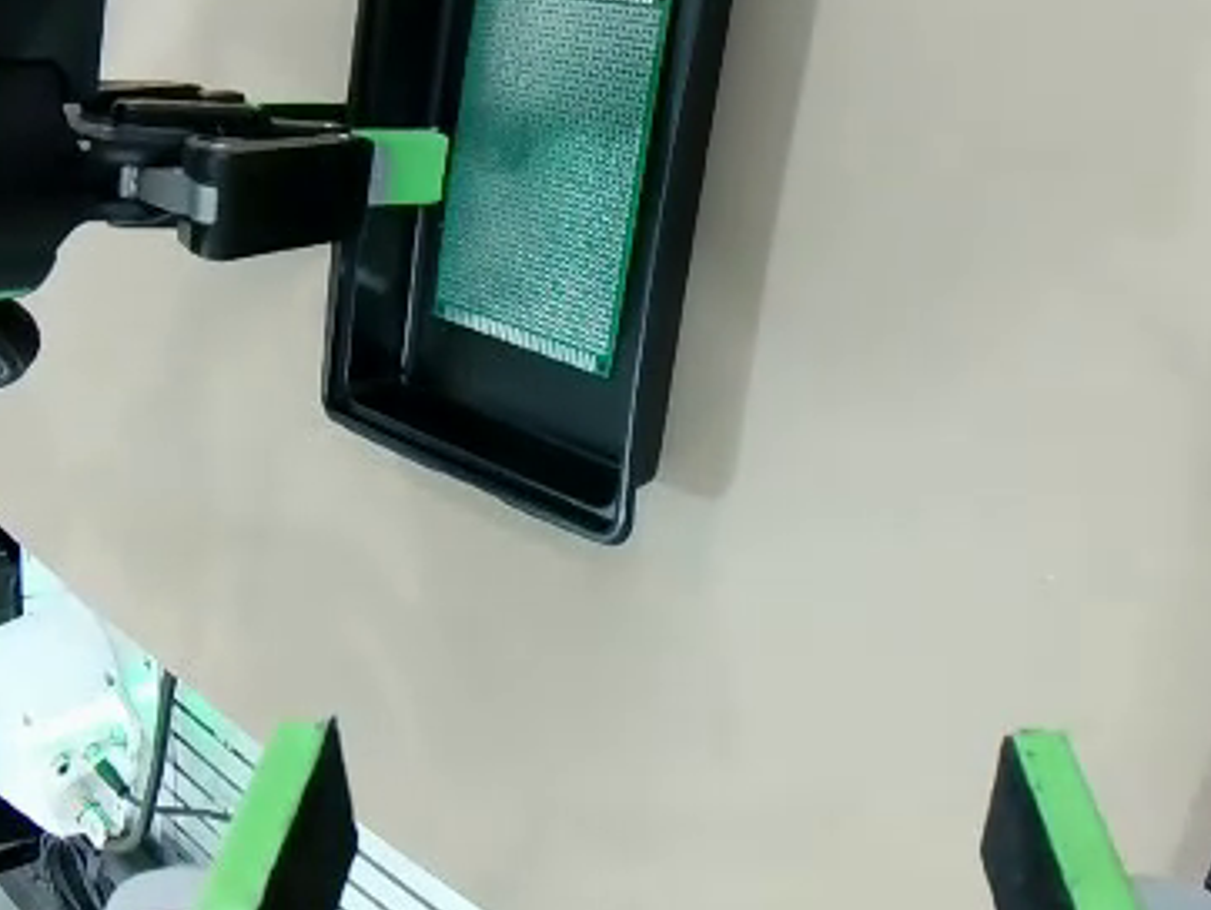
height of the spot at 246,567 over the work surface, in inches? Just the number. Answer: 0.0
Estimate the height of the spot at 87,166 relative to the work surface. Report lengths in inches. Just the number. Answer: 5.7
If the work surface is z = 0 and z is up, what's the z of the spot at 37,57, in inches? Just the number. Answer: 6.2
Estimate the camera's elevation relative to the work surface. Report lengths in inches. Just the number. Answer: 11.3
